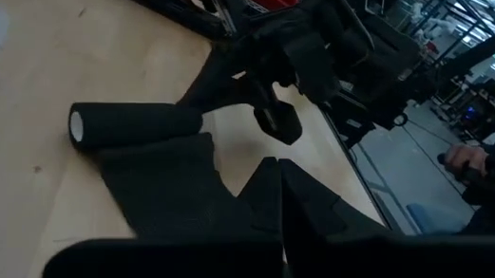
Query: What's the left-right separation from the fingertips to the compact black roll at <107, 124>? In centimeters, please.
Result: 11.9 centimetres to the left, more or less.
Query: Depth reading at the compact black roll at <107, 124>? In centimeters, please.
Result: It's 23.1 centimetres away.
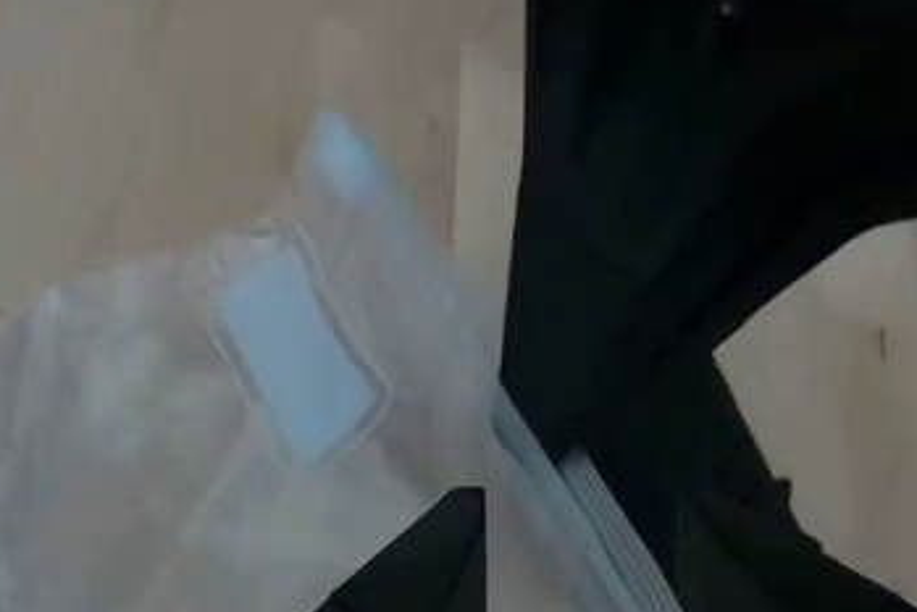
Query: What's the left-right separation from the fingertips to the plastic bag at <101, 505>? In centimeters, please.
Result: 10.0 centimetres to the left, more or less.
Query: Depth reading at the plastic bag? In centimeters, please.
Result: It's 18.8 centimetres away.
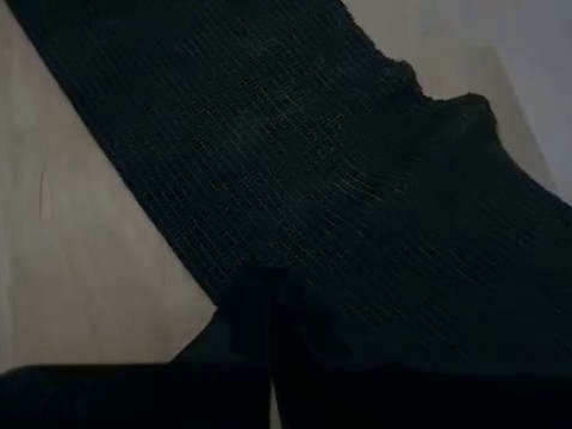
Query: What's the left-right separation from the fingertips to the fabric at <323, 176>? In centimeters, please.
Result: 2.0 centimetres to the right, more or less.
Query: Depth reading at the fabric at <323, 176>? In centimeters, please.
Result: It's 12.8 centimetres away.
